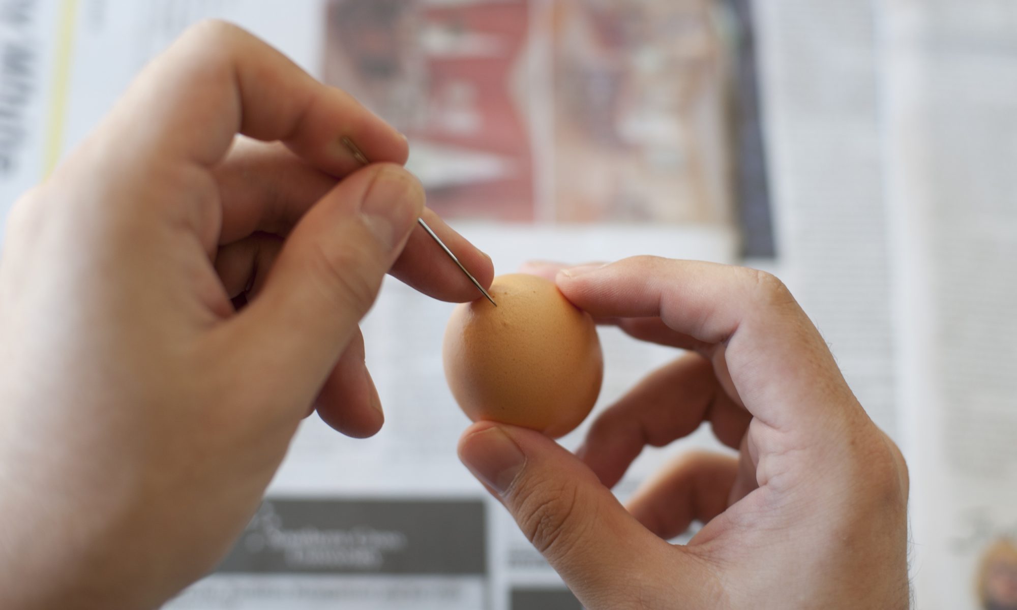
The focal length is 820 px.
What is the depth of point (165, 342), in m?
0.155
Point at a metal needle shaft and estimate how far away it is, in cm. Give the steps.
Pixel: (422, 222)
Edge pixels: (342, 137), (497, 304)
Span in pixels = √((497 - 342)² + (304 - 137)²) = 228 px
Actual span ≈ 5.3 cm
Depth = focal length · actual span / span in pixels = 820 · 5.3 / 228 = 19.1 cm
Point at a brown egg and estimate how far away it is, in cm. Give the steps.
Pixel: (525, 357)
Edge pixels: (453, 312), (594, 401)
Span in pixels = √((594 - 453)² + (401 - 312)²) = 167 px
Actual span ≈ 4.6 cm
Depth = focal length · actual span / span in pixels = 820 · 4.6 / 167 = 22.6 cm
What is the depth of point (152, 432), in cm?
15.4
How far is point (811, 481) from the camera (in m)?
0.198
